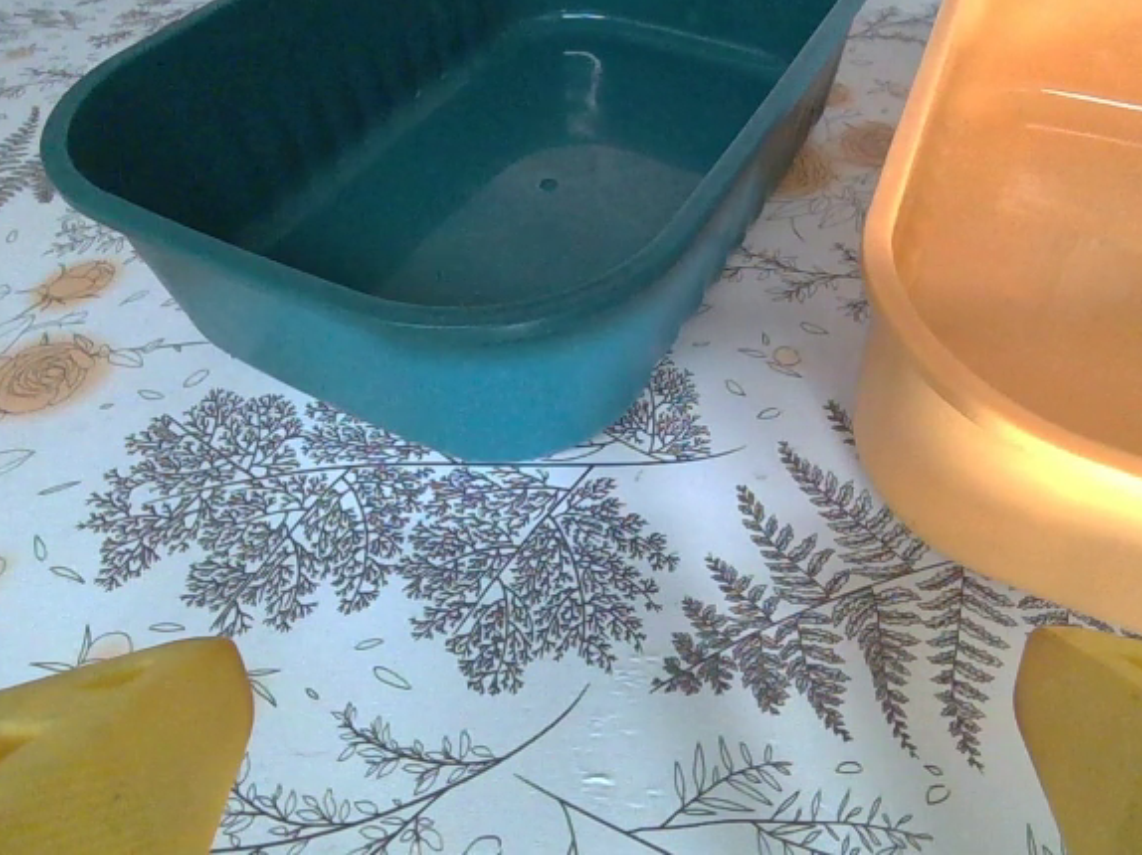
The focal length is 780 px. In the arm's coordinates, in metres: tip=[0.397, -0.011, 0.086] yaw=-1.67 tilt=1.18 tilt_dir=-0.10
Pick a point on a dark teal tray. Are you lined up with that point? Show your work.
Dark teal tray: pixel (444, 170)
Where the gripper would land if lowered straight down: (634, 819)
Gap right in the image ≈ -0.062 m
Gap up in the image ≈ 0.204 m
Image right, in the arm's axes = (cos(yaw), sin(yaw)) = (cos(-1.67), sin(-1.67)) = (-0.099, -0.995)
Image up, in the arm's axes = (-sin(yaw), cos(yaw)) = (0.995, -0.099)
Move = gap right × image right + gap up × image up = -0.062 × (-0.099, -0.995) + 0.204 × (0.995, -0.099) = (0.209, 0.041) m
Target = tip + move = (0.397, -0.011) + (0.209, 0.041) = (0.606, 0.030) m
Length of the move = √(0.209² + 0.041²) = 0.213 m
Lined up (within 0.02 m)? 0.213 ≥ 0.02, so no
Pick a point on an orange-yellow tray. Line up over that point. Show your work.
Orange-yellow tray: pixel (1059, 388)
Where the gripper would land if lowered straight down: (634, 819)
Gap right in the image ≈ 0.117 m
Gap up in the image ≈ 0.101 m
Image right, in the arm's axes = (cos(yaw), sin(yaw)) = (cos(-1.67), sin(-1.67)) = (-0.099, -0.995)
Image up, in the arm's axes = (-sin(yaw), cos(yaw)) = (0.995, -0.099)
Move = gap right × image right + gap up × image up = 0.117 × (-0.099, -0.995) + 0.101 × (0.995, -0.099) = (0.089, -0.126) m
Target = tip + move = (0.397, -0.011) + (0.089, -0.126) = (0.486, -0.137) m
Length of the move = √(0.089² + (-0.126)²) = 0.154 m
Lined up before moving (within 0.02 m)? 0.154 ≥ 0.02, so no
